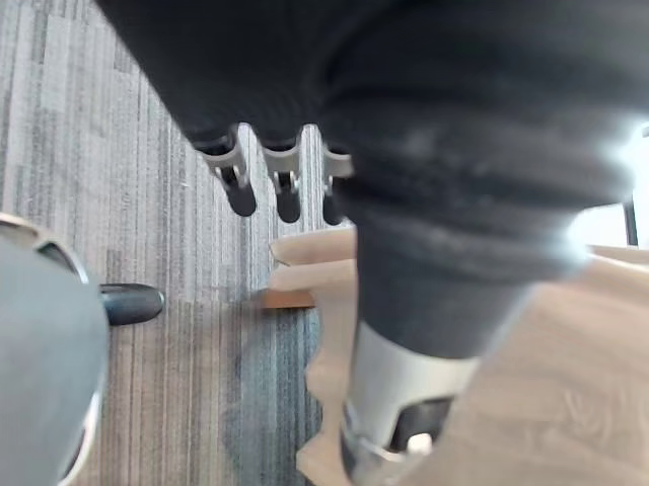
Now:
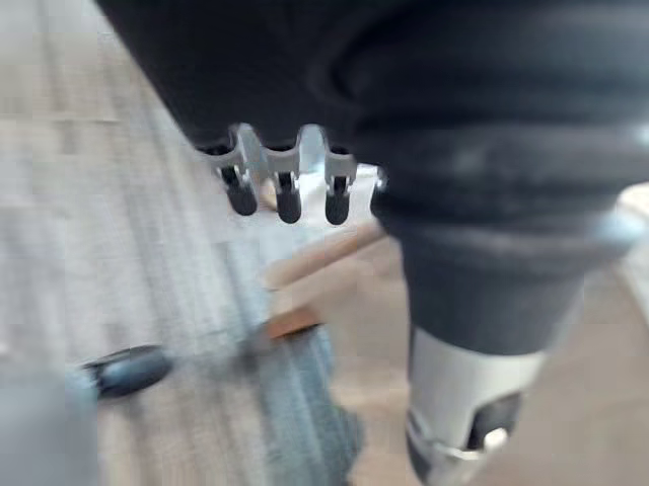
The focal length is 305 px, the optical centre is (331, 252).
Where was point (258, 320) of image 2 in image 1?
[255, 287]
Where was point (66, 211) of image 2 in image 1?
[101, 127]
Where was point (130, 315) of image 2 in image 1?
[136, 247]
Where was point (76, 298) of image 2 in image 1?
[90, 216]
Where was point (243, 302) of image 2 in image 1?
[246, 266]
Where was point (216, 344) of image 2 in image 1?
[210, 299]
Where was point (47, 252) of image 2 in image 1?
[73, 163]
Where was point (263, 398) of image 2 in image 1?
[238, 361]
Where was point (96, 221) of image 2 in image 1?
[128, 146]
